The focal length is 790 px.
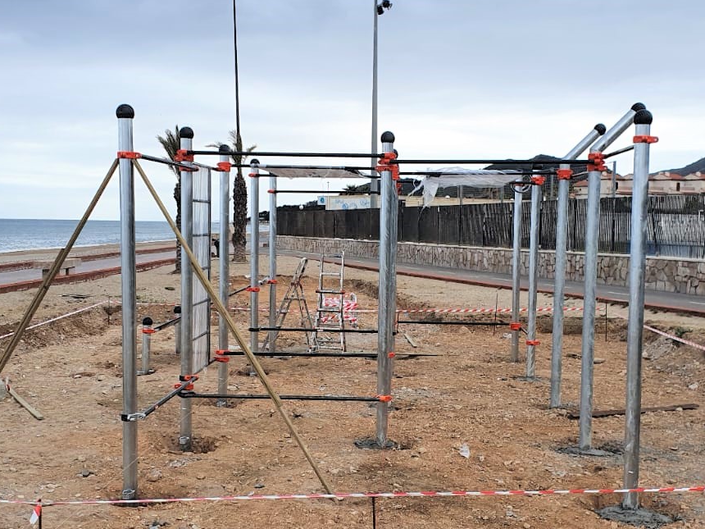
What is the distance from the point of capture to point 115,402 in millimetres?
8624

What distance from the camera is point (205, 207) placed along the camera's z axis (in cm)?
719

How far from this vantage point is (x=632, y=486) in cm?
549

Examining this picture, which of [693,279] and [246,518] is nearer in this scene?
[246,518]

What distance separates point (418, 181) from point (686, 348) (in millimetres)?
5357

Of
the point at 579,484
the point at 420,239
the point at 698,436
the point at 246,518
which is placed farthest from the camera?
the point at 420,239

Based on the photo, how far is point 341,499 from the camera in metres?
5.67

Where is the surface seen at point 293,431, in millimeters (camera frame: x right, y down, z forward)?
(-408, 1142, 5336)

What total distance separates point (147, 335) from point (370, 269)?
21.2 m

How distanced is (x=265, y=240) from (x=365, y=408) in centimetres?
4746

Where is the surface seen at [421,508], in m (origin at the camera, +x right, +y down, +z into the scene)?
(0.48, 1.70, 5.50)

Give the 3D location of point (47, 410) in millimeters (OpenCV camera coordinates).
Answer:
(-3216, 1540, 8145)

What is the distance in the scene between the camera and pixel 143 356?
7073 mm

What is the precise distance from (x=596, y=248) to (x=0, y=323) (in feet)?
33.7

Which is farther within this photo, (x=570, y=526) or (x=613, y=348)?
(x=613, y=348)

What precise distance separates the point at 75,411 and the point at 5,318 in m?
6.26

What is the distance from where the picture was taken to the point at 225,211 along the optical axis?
7.91 m

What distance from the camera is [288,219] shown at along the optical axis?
53.6 m

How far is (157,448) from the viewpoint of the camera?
6.97 meters

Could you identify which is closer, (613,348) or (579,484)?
(579,484)

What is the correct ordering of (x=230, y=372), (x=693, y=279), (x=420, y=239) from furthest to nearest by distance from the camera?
(x=420, y=239) → (x=693, y=279) → (x=230, y=372)

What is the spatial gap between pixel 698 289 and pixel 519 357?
29.2 feet

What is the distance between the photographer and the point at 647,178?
214 inches
